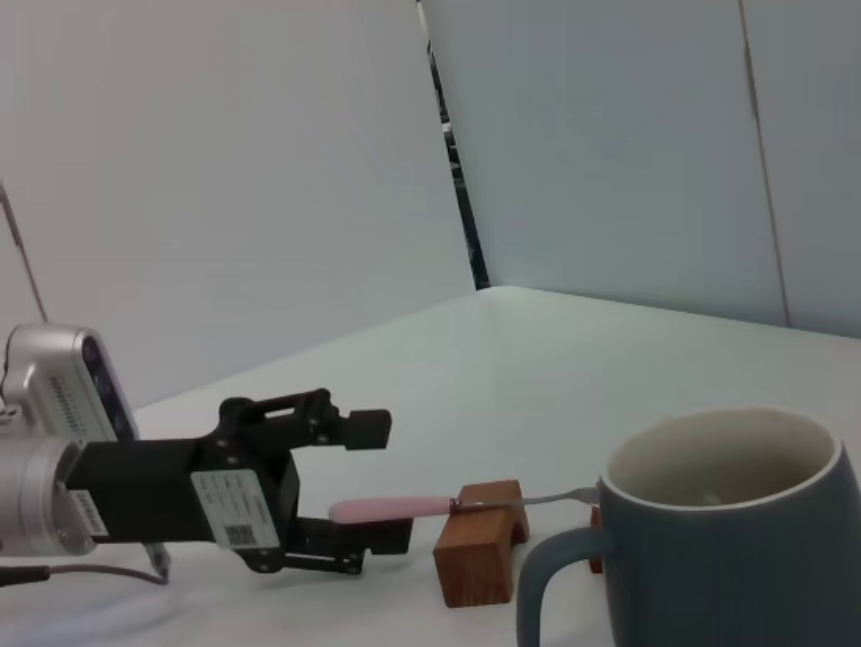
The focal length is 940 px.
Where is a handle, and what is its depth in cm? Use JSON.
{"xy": [367, 509], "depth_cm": 46.0}
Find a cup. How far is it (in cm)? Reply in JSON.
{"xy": [736, 549], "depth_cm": 28.5}
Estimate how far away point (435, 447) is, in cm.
61.5
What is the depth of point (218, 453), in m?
0.425
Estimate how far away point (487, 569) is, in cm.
40.9
